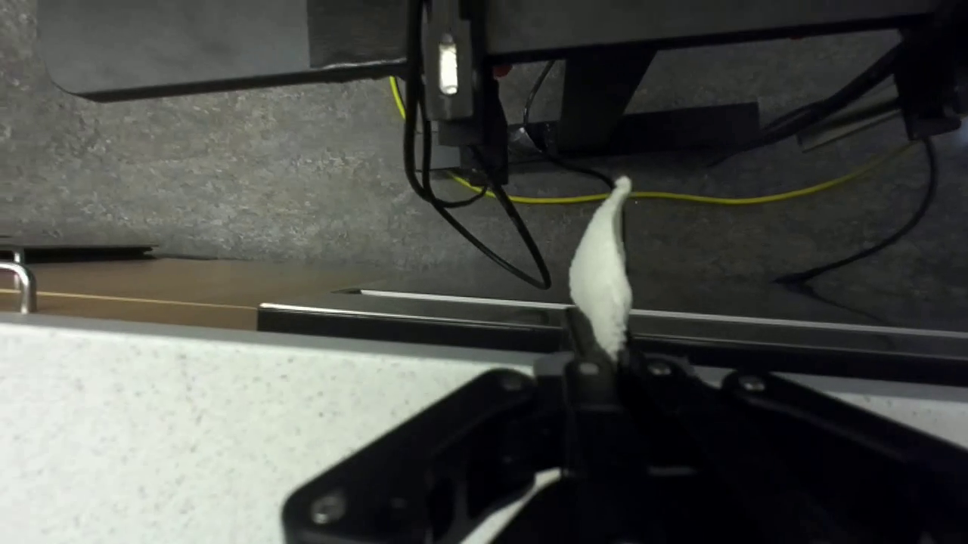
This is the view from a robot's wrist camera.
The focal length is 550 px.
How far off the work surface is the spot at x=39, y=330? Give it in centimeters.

Its height is 0.0 cm.

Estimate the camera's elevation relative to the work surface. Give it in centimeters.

It's 20.6 cm up.

